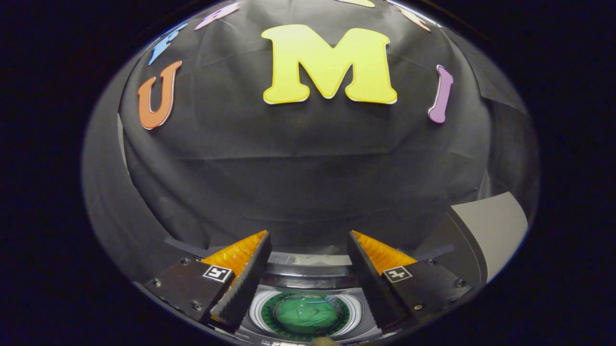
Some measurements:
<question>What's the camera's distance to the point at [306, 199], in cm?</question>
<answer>~54.0 centimeters.</answer>
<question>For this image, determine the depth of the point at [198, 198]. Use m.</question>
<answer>~0.523 meters.</answer>
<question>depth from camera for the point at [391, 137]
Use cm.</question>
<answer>~42.0 centimeters.</answer>
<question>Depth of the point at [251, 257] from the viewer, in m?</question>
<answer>~0.096 meters.</answer>
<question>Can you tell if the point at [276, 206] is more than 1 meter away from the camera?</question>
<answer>No.</answer>
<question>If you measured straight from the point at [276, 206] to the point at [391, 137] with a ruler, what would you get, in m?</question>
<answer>~0.482 meters.</answer>
